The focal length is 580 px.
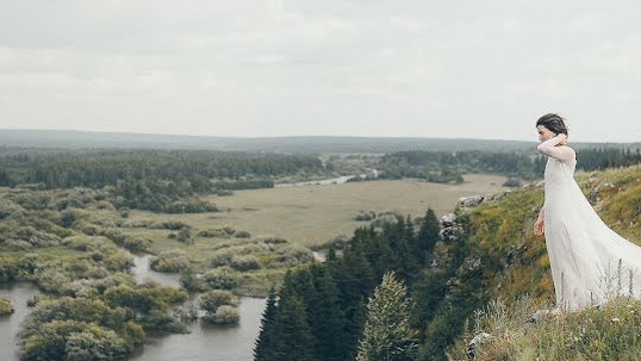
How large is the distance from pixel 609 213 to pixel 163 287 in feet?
196

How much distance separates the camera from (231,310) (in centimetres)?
6470

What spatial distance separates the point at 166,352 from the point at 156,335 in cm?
540

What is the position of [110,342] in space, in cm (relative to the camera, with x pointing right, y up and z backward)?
(-1889, -1476, -5465)

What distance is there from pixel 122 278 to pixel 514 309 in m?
72.1

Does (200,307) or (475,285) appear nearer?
(475,285)

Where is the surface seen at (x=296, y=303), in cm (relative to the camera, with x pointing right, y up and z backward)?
(-118, -631, -2981)

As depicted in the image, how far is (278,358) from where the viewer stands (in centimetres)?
2887

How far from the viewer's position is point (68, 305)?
6229 cm

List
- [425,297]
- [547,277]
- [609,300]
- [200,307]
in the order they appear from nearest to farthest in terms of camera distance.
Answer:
[609,300]
[547,277]
[425,297]
[200,307]

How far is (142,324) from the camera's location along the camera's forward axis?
203ft

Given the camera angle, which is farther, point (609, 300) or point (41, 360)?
point (41, 360)

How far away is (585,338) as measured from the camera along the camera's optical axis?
6.58 m

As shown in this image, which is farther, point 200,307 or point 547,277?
point 200,307

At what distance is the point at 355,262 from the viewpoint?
35.1 metres

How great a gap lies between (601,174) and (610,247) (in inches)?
787

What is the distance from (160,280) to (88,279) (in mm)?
8850

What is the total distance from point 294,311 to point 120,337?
1282 inches

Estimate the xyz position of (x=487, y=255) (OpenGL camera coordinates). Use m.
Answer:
(7.21, -3.24, -24.13)

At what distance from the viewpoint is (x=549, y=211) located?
9.78 m

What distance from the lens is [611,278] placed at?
8.10 metres

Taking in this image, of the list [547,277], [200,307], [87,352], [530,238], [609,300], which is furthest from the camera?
[200,307]

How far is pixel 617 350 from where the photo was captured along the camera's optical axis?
581 centimetres
